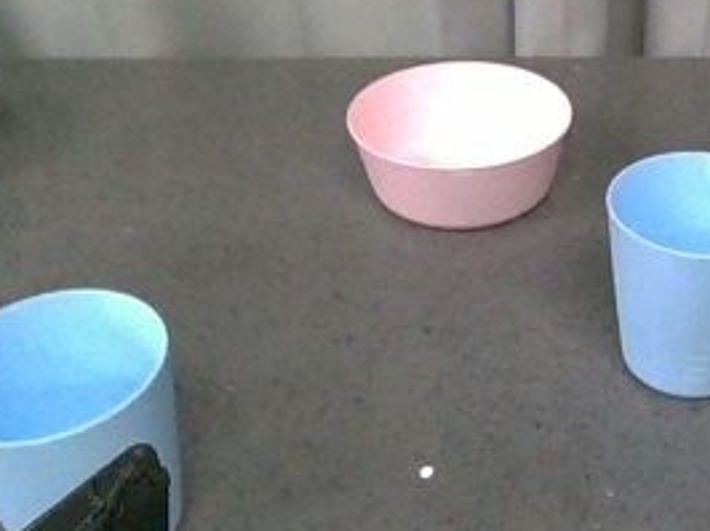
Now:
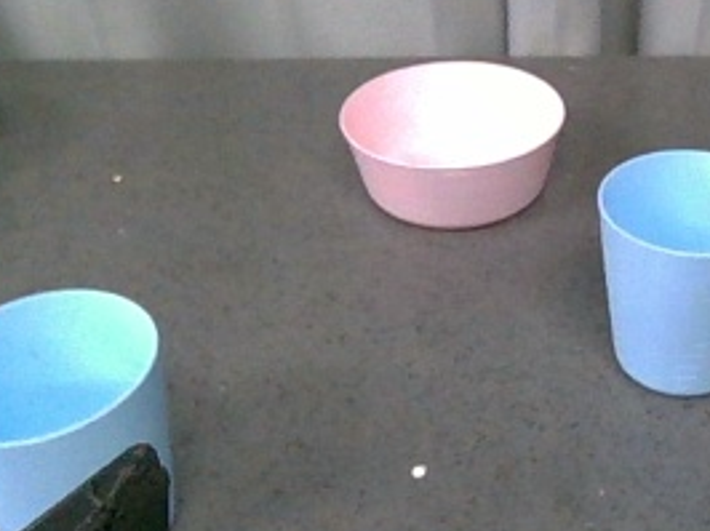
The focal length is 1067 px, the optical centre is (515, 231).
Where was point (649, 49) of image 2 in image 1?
[656, 50]
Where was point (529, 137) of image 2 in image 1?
[536, 138]
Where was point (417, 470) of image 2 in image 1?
[425, 471]
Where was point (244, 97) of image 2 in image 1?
[250, 96]
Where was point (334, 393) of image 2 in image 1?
[342, 393]
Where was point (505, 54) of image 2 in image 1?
[512, 55]
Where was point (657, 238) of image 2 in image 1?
[666, 240]
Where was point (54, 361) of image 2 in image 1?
[63, 360]
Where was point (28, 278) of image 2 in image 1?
[34, 277]
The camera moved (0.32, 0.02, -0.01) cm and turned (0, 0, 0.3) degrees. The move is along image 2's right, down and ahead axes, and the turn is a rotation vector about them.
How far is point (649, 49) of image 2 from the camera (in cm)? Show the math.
Same point in image 1: (656, 50)
Lens distortion: small
Corrected for the turn = (656, 50) rotated by (0, 0, -0.3) degrees = (655, 49)
Parallax in x = 655 - 649 = 6 px, too small to triangulate
Depth ~ 73.8 cm
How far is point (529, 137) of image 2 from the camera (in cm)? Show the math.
Same point in image 1: (536, 138)
Lens distortion: small
Corrected for the turn = (536, 138) rotated by (0, 0, -0.3) degrees = (536, 138)
Parallax in x = 536 - 529 = 7 px, too small to triangulate
Depth ~ 59.0 cm
